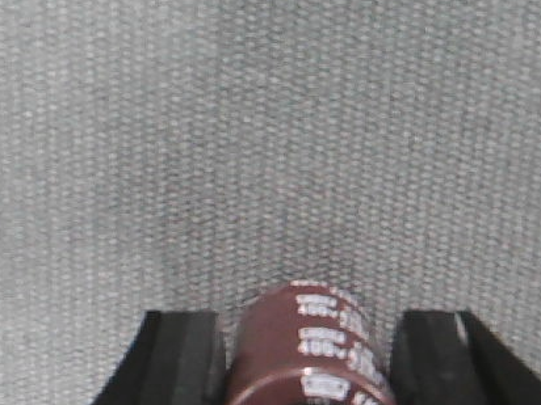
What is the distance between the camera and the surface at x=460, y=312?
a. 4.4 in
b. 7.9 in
a.
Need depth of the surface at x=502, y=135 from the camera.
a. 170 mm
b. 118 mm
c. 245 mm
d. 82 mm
b.
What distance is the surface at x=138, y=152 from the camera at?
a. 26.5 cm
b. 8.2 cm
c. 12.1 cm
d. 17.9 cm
c.
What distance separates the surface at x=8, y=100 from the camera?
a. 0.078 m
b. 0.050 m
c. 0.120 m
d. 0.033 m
c.
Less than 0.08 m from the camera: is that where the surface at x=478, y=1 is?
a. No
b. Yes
a.
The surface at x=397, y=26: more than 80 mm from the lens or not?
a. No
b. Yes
b.
